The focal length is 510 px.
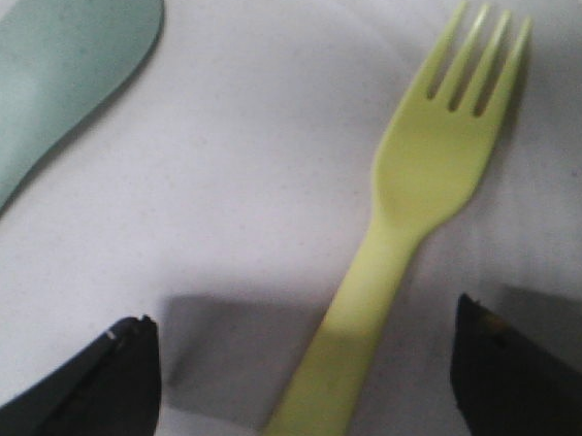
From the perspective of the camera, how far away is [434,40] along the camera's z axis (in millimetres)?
132

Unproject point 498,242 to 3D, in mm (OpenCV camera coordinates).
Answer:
(52, 6, 127)

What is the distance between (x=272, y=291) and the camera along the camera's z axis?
137 mm

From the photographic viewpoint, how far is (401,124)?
0.13 meters

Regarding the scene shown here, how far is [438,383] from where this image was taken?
0.420 feet

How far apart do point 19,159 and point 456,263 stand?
11.7cm

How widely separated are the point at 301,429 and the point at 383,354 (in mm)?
27

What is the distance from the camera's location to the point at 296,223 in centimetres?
13.7

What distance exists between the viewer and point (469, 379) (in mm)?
107

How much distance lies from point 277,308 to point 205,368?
25mm

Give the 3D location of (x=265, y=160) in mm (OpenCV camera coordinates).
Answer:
(-7, -16, 138)

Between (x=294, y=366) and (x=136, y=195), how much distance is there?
0.208 ft

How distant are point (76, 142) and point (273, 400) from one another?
89 mm

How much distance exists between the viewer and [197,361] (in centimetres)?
13.7

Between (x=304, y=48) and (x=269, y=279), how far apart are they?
0.06m

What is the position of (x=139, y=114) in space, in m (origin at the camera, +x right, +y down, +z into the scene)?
(-0.042, -0.029, 0.142)

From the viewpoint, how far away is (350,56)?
0.447ft

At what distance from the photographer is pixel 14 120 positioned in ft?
0.43
